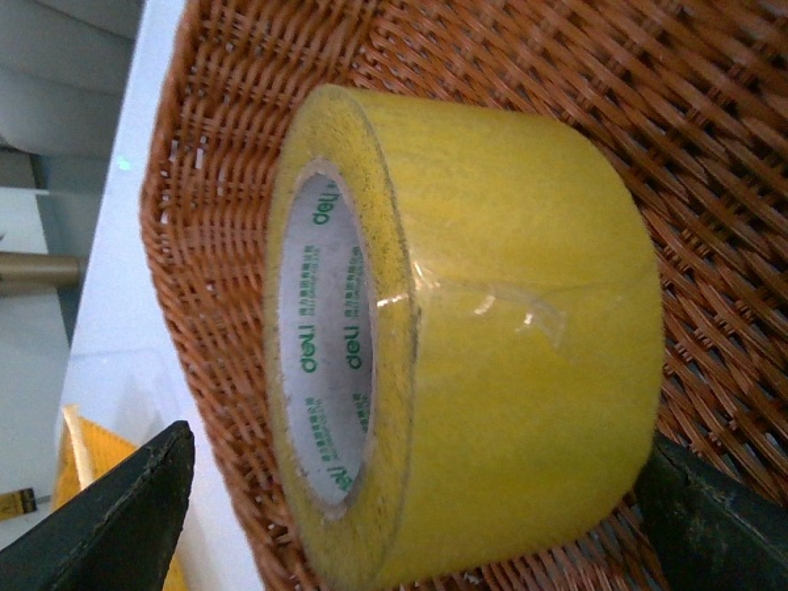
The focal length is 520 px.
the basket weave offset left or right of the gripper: left by 0.06 m
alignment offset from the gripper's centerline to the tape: right by 0.01 m and up by 0.03 m
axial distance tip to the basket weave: 0.16 m
